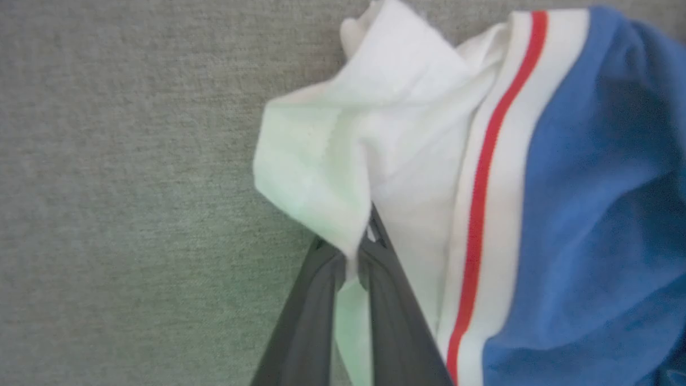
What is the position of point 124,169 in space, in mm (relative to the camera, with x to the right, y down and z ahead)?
(-68, -7, 84)

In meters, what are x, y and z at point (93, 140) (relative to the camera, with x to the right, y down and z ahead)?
(-0.077, -0.016, 0.082)

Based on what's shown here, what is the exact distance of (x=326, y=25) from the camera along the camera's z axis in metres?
0.079

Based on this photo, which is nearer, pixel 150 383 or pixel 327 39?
pixel 327 39

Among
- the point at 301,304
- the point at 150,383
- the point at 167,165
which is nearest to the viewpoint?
the point at 301,304

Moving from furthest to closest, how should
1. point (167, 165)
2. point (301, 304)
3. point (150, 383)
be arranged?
point (150, 383), point (167, 165), point (301, 304)

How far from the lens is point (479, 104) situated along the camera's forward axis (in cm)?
9.0

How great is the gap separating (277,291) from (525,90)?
108 mm

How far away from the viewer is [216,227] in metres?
0.091

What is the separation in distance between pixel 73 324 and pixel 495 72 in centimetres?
17.4

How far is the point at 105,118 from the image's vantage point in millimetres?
80

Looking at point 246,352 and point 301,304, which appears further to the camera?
point 246,352

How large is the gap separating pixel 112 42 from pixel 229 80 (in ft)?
0.116

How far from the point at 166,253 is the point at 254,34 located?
7.6 centimetres

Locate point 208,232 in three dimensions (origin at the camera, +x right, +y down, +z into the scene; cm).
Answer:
(-4.4, 1.3, 9.1)

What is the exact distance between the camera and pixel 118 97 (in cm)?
7.9

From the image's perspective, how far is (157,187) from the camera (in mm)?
86

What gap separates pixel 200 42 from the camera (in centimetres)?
7.8

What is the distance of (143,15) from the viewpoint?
75 millimetres

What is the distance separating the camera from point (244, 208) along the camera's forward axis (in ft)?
0.294

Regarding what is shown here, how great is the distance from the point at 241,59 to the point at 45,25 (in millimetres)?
59

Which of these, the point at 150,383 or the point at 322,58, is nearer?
the point at 322,58

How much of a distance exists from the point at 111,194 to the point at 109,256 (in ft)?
0.073
